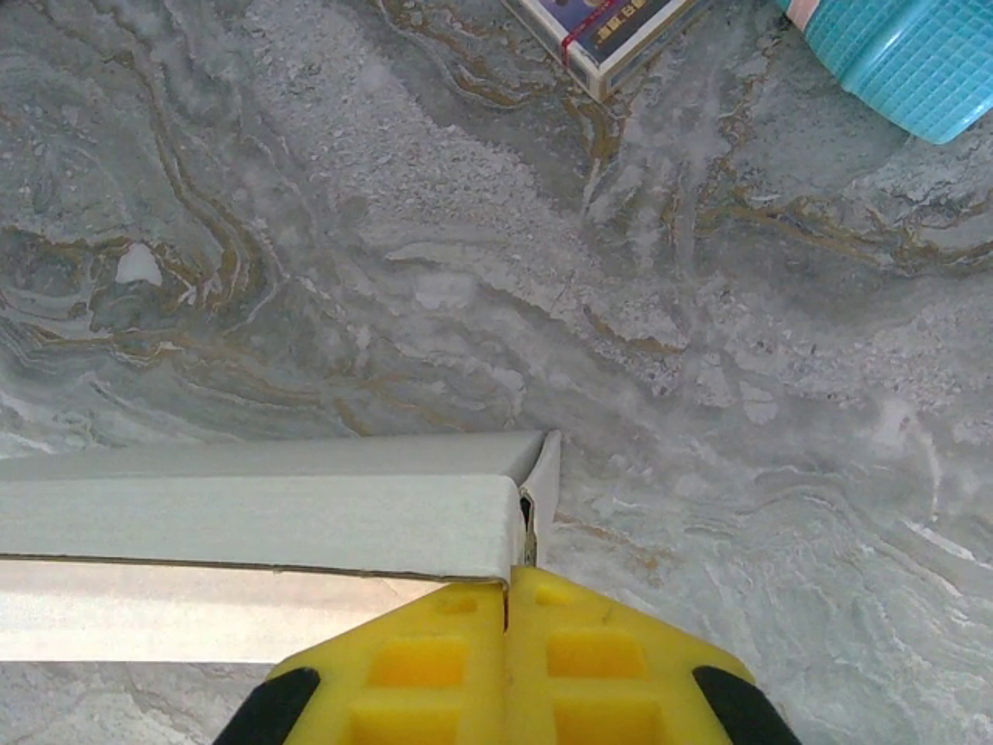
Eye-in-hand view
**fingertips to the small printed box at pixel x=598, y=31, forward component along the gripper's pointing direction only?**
The gripper's remaining advance to be level with the small printed box at pixel x=598, y=31 is 17.6 centimeters.

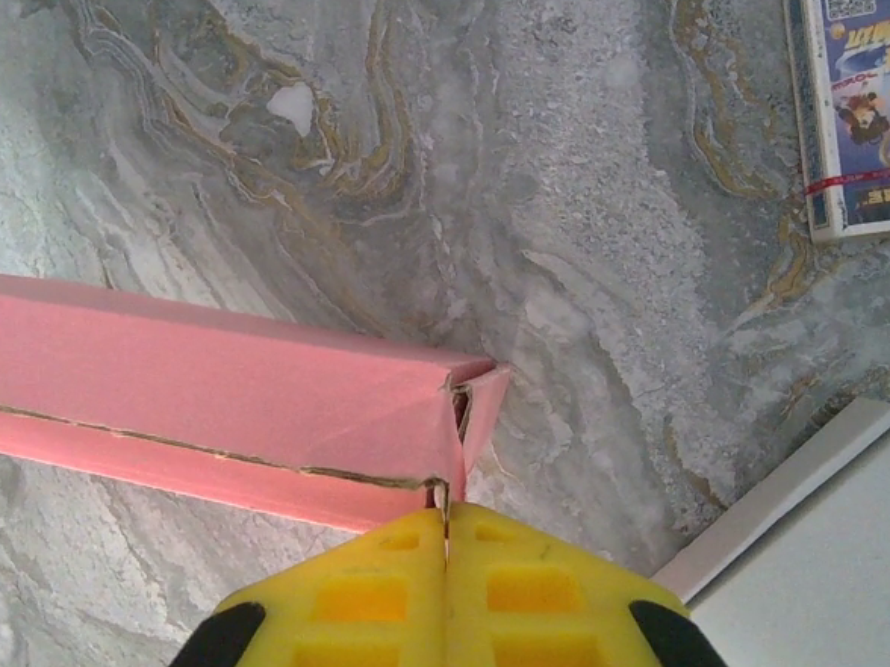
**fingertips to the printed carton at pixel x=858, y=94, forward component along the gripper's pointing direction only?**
The gripper's remaining advance to be level with the printed carton at pixel x=858, y=94 is 12.8 centimeters.

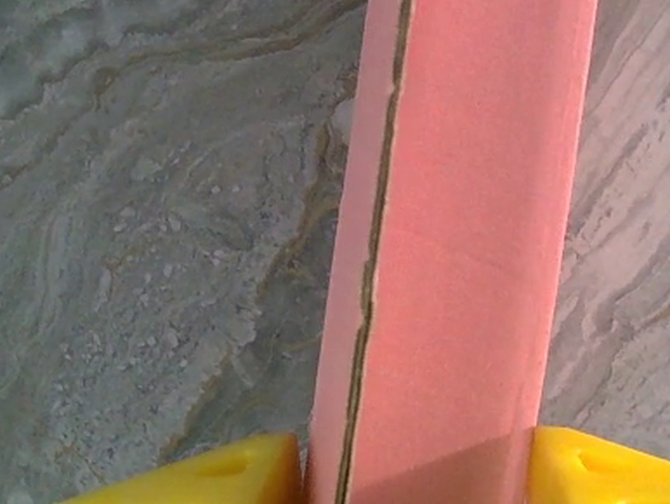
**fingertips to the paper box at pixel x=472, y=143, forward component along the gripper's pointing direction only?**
The gripper's remaining advance to be level with the paper box at pixel x=472, y=143 is 0.7 centimeters.

